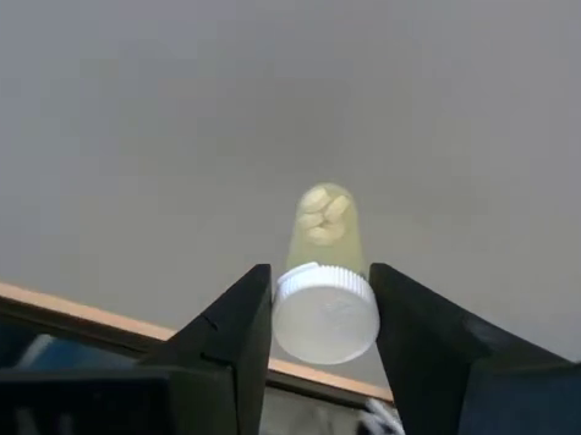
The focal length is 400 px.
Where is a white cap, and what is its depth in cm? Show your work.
Position in the image: (325, 313)
Edges: (325, 265), (325, 363)
Span in the image = 363 - 265 = 98 px
Physical span ~ 2.4 cm
Distance = focal length * physical span / span in the image = 400 * 2.4 / 98 = 9.8 cm
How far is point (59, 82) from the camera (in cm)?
15.6
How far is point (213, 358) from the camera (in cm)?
6.0
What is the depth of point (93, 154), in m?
0.169
